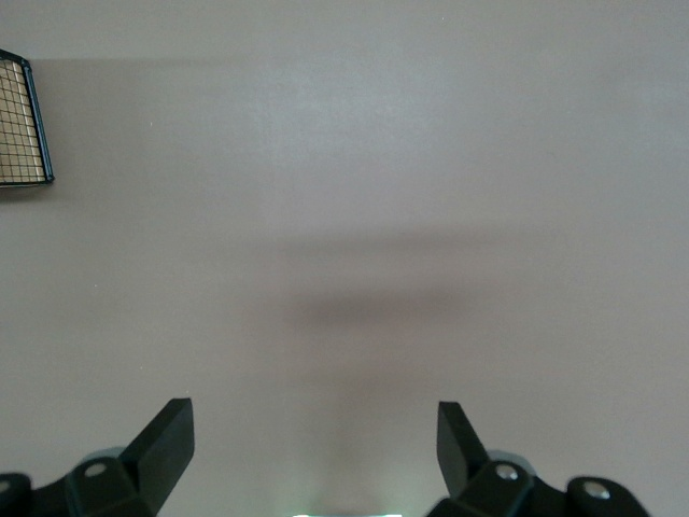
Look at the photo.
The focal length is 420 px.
How far from the camera would you say the spot at <277, 121> is? Tell me briefly.
That's 54.5 cm.
Using depth, how far is the spot at <277, 121> from the spot at <503, 291>? Tell me briefly.
Best guess: 38.9 cm.
Depth estimate for the spot at <468, 28>, please. Tell me briefly.
Approximately 51.5 cm.
How far away from the viewer does the spot at <495, 493> sit? Tell me briefly.
Estimated at 9.7 cm.
